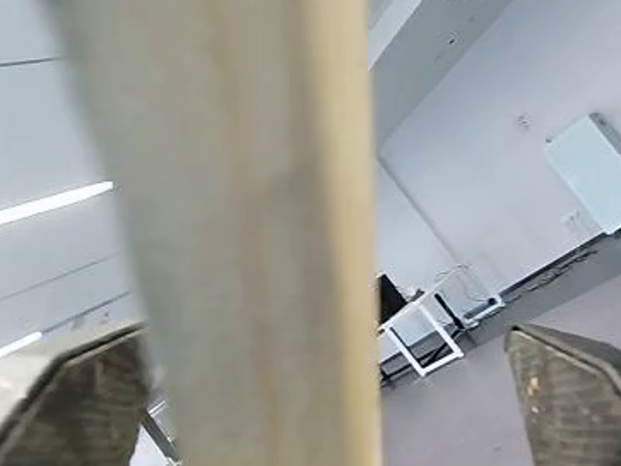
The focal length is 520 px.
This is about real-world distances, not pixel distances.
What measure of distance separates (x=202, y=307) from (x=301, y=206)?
0.049 feet

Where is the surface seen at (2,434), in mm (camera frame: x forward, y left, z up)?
(60, 36, -24)

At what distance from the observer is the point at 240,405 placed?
0.059 metres

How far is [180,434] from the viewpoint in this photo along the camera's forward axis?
0.198 ft

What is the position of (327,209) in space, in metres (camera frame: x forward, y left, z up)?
(0.051, -0.002, 0.002)

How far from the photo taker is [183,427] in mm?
59

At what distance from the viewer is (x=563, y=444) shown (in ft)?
0.241

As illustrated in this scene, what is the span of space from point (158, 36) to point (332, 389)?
3.9 centimetres

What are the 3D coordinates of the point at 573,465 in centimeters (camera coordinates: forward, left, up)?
(7.0, -3.8, -3.4)

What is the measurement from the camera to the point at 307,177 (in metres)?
0.050

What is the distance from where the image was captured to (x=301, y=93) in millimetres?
48

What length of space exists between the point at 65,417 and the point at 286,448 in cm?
3.0

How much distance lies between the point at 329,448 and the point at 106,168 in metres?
0.040

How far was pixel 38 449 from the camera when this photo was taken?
0.209 ft

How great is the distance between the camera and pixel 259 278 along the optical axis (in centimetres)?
5.3

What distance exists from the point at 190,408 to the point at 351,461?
0.021 metres

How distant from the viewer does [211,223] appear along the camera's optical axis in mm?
51
